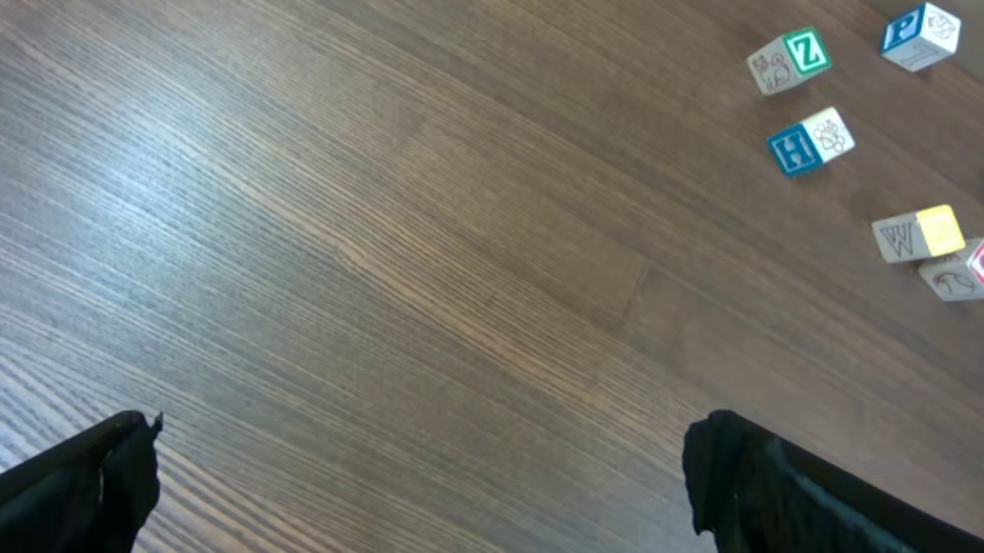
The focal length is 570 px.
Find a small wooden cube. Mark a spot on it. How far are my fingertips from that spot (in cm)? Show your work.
Where the fingertips would meet: pixel (424, 441), depth ≈ 9.5 cm
Small wooden cube: pixel (920, 233), depth ≈ 36.0 cm
Forward = object depth - fingertip depth = 36.0 - 9.5 = 26.5 cm
Right of the fingertips ≈ 31.8 cm
Down from the fingertips ≈ -3.8 cm
Total distance = √(forward² + right² + down²) = √(26.5² + 31.8² + (-3.8)²) = 41.6 cm
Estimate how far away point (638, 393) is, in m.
0.326
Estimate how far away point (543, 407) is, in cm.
31.3
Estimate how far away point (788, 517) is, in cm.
7.4
